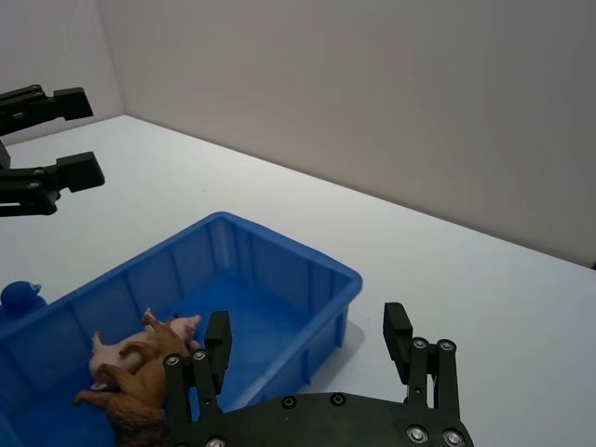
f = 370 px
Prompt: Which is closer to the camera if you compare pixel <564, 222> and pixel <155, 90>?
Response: pixel <564, 222>

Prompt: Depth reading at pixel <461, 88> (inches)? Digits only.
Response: 16

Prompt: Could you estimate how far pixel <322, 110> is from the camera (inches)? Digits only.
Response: 21

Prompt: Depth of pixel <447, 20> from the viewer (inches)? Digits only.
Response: 15

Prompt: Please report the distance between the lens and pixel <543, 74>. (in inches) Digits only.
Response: 14

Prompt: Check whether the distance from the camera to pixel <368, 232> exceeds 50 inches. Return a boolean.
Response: False

